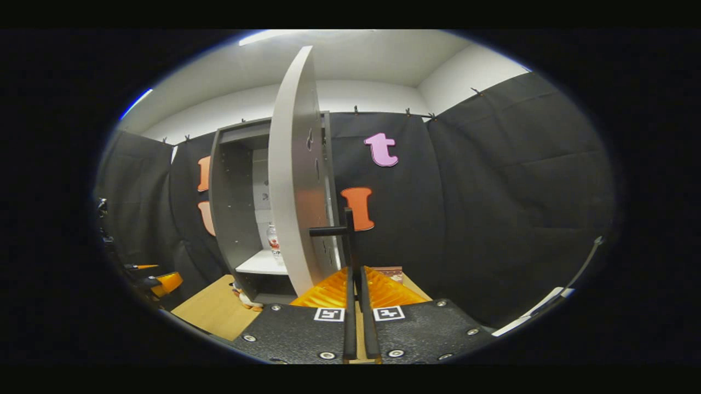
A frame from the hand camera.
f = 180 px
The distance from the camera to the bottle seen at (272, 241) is 222 mm.
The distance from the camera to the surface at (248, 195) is 264 mm.
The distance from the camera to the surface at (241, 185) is 239 mm.
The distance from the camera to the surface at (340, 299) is 79 mm.
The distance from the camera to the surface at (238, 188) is 229 mm.
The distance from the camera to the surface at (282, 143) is 78 mm.
